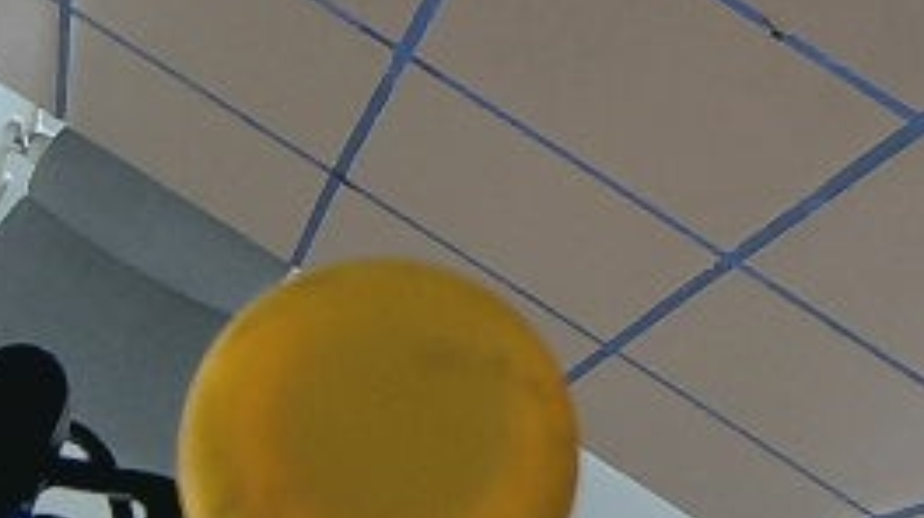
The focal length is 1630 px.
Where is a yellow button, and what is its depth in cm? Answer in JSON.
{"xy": [379, 428], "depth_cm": 16.1}
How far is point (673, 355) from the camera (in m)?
1.165
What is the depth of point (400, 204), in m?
1.198
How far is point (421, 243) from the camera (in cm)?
123.0
